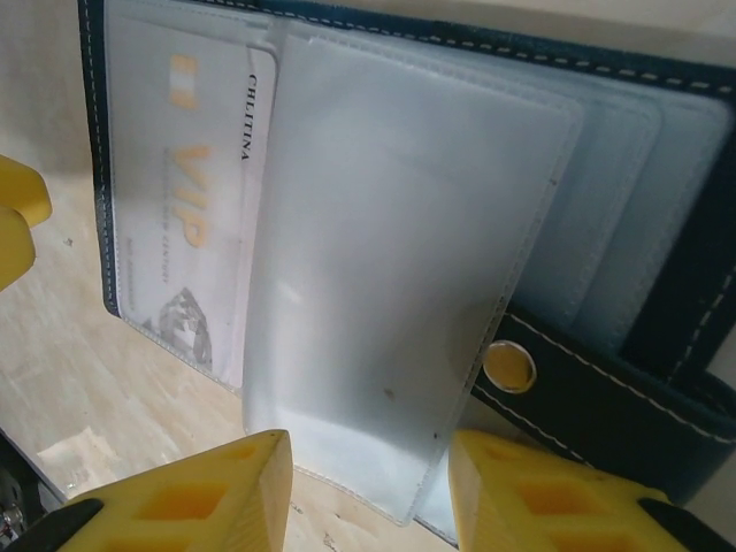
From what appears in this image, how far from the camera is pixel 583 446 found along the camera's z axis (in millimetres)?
72

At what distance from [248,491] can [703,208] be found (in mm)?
75

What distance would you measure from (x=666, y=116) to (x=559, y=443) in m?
0.052

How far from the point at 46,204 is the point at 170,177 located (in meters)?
0.055

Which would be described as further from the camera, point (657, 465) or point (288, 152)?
point (288, 152)

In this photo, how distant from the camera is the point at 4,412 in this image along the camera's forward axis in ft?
0.979

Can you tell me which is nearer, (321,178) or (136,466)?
(321,178)

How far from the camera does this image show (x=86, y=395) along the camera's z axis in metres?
0.214

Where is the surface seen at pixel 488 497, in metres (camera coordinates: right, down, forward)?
(0.018, 0.032, 0.066)

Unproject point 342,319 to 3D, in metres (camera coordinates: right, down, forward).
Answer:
(-0.006, 0.008, 0.097)

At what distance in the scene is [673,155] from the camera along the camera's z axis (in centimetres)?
6.1

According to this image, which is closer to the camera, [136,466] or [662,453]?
[662,453]

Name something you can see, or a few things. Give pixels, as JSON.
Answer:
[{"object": "empty clear sleeve", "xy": [391, 265]}]

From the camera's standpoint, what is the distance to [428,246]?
0.081 meters

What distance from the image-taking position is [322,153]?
0.292 feet

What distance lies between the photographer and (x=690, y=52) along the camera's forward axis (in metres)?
0.064

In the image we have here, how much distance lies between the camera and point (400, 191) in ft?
0.267

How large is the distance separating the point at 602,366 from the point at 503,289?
0.74 inches
